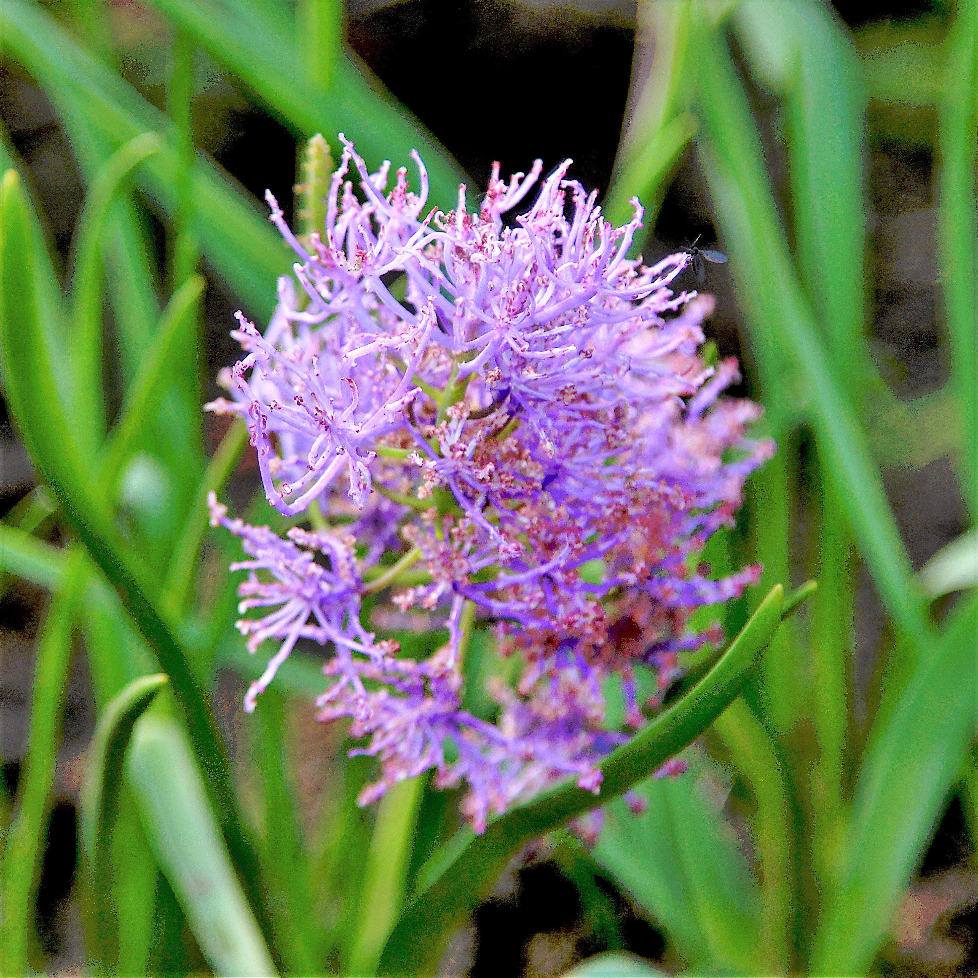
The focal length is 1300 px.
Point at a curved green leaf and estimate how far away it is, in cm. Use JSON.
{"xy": [796, 331], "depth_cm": 18.2}
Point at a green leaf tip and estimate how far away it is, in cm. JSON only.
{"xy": [108, 802], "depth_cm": 15.3}
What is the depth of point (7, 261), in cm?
13.2
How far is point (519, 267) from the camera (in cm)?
12.6
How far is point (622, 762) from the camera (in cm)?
13.3
